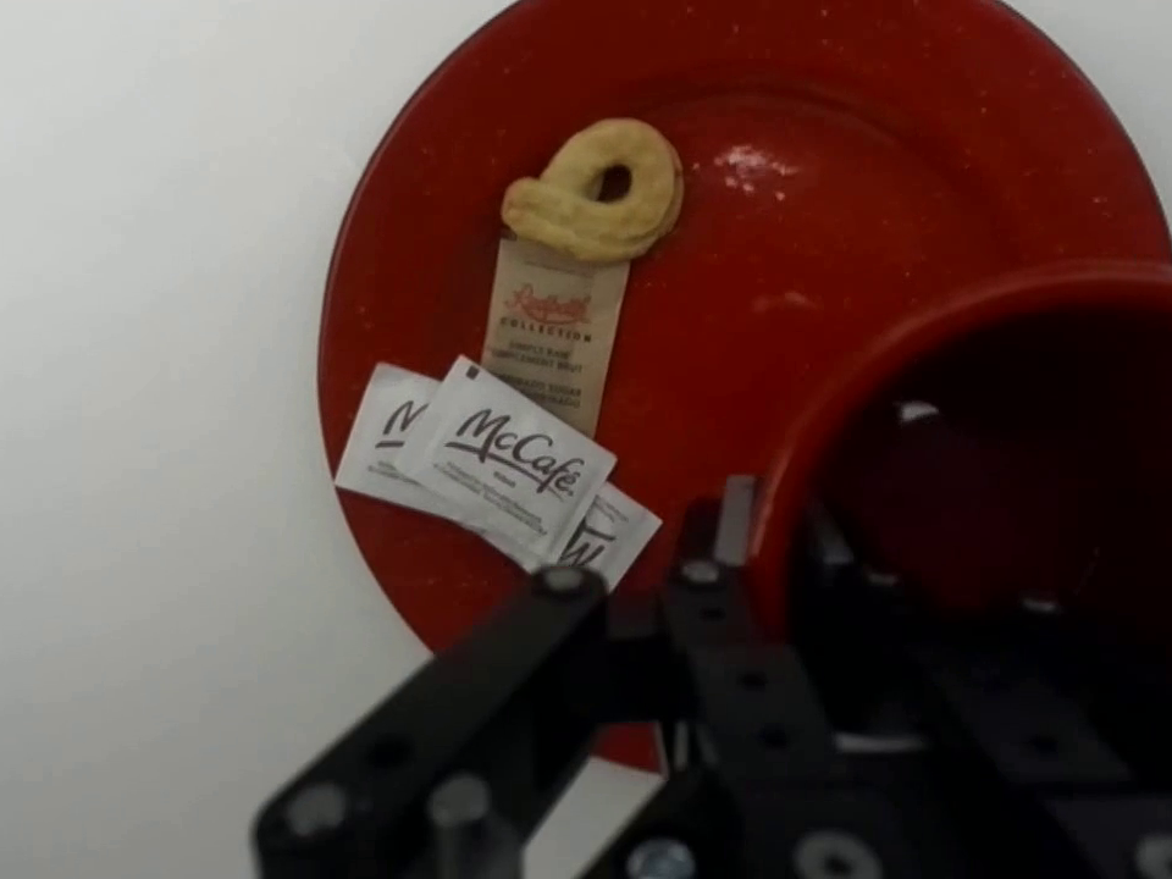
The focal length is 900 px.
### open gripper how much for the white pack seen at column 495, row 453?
Maybe 2.4 inches.

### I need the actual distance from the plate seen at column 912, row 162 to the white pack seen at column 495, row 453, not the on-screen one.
6.2 inches

